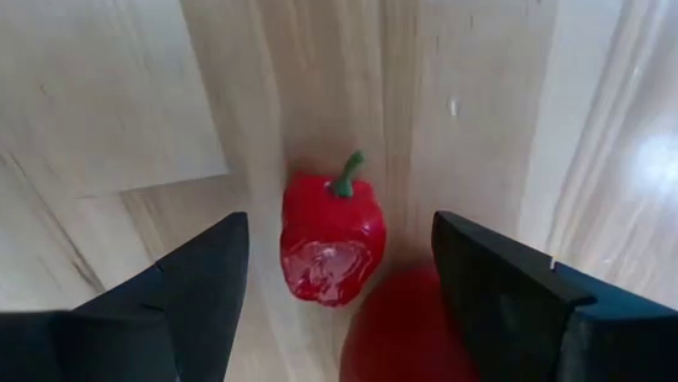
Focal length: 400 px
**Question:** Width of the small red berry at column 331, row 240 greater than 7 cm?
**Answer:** No.

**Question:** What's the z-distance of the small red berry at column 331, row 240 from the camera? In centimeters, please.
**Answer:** I'd say 10.2 cm.

